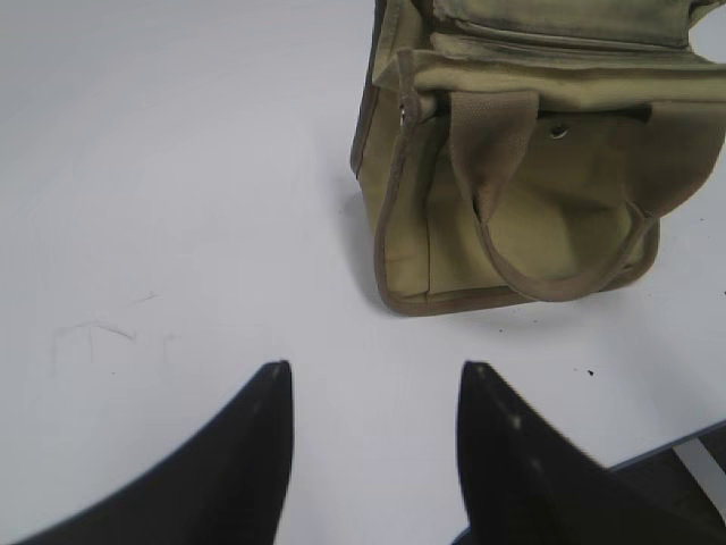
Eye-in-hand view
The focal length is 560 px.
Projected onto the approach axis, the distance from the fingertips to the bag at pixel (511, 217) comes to 27.6 centimetres.
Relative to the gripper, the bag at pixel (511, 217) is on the right.
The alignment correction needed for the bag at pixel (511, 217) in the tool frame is 9.9 centimetres right and 4.1 centimetres down.
